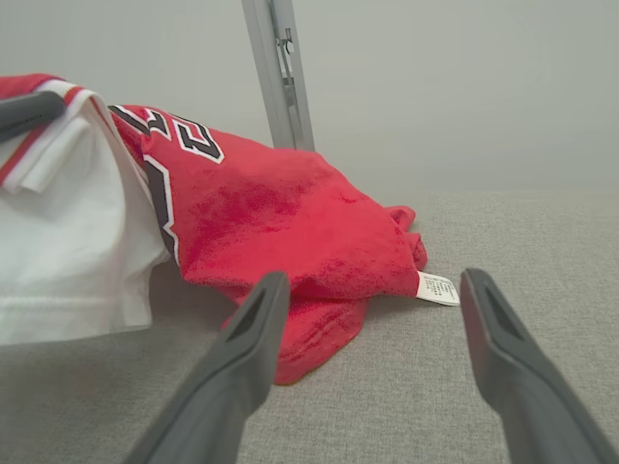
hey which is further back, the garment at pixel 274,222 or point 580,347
The garment at pixel 274,222.
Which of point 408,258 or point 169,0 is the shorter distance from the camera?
Point 408,258.
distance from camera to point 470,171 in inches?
27.1 inches.
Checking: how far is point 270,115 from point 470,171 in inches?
13.9 inches.
